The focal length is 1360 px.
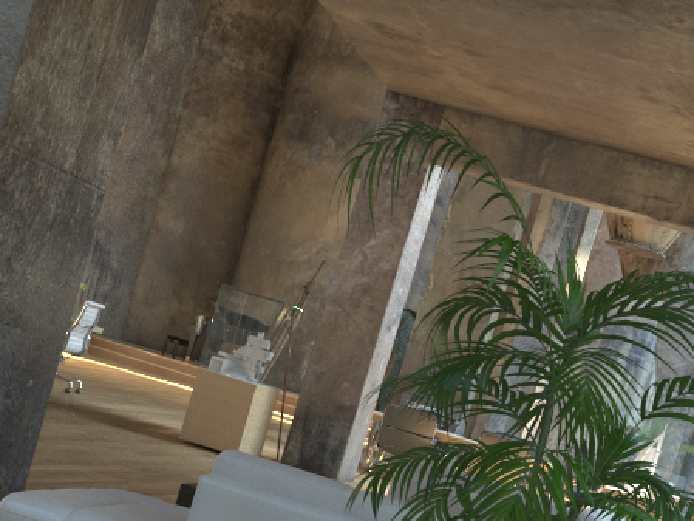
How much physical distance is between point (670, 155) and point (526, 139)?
1.46 meters

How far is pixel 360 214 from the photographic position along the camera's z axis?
45.2ft

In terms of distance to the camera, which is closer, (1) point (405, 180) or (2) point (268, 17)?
(1) point (405, 180)

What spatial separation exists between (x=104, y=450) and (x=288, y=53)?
20.9 m

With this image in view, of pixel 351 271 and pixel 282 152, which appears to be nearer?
pixel 351 271

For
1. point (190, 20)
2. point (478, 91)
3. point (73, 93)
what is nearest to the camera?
point (73, 93)

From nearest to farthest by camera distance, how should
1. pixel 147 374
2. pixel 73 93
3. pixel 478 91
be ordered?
pixel 73 93 → pixel 478 91 → pixel 147 374

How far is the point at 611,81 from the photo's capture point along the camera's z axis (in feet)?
35.8

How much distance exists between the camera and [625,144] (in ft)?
42.3

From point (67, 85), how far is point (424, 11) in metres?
4.58

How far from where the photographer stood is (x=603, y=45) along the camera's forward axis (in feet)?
32.9

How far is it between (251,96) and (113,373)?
9822 mm

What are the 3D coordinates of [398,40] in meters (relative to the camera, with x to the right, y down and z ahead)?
(0.44, -1.80, 11.84)

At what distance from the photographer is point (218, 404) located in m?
12.9

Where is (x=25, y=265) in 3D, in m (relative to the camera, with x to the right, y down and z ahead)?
(-1.51, 0.04, 6.65)

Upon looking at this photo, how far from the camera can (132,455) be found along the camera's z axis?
34.8ft

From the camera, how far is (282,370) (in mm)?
34631

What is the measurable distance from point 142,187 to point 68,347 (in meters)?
13.5

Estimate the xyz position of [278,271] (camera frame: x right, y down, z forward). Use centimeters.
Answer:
(-137, 25, 2826)

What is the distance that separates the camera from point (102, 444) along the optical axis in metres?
10.8

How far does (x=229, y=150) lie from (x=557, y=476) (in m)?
26.8

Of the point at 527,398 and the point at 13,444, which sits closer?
the point at 527,398

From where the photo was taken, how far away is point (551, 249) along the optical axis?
19.5 m
